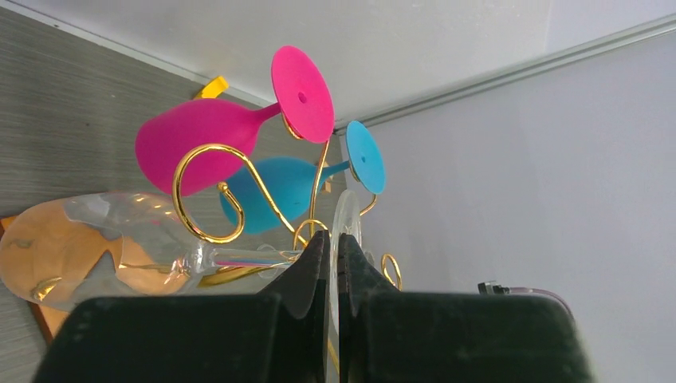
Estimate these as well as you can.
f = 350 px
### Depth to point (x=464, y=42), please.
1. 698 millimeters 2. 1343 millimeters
1

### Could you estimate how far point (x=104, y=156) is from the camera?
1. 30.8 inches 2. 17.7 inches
2

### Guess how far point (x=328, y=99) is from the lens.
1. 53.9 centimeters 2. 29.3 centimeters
2

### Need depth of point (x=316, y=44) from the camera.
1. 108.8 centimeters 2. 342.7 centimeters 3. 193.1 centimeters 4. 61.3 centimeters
4

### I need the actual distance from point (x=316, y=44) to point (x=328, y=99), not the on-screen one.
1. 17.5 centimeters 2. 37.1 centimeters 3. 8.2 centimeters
2

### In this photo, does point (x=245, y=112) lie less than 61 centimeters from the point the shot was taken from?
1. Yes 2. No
1

